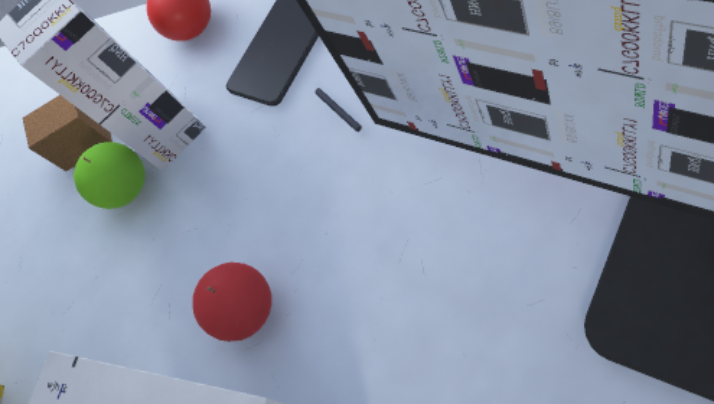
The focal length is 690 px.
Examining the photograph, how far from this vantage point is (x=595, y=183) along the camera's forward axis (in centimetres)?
44.7

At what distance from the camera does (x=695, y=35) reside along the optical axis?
0.892 feet

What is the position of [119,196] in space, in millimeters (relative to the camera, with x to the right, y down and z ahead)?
(-243, -6, 715)

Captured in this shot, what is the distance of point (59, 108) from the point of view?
2.500 ft

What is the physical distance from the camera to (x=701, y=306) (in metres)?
0.513

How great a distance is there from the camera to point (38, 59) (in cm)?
58.8

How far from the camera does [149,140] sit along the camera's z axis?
719 millimetres

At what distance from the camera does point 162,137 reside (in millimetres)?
728

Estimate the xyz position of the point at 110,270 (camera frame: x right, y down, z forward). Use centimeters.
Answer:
(-25.5, 7.0, 72.7)

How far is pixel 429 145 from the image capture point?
2.160 ft

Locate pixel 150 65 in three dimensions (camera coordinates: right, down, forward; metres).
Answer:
(-0.246, -0.163, 0.829)

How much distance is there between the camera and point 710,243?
0.528 meters
